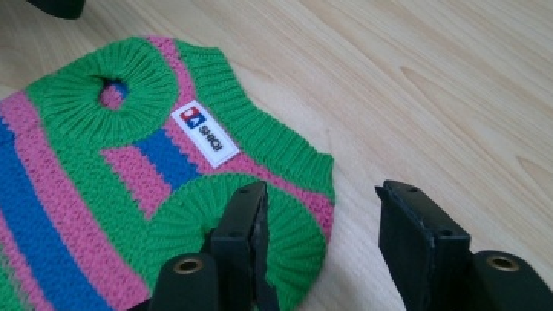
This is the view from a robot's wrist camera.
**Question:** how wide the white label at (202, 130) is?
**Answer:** About 0.015 metres

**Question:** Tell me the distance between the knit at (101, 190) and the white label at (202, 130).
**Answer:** About 0.050 metres

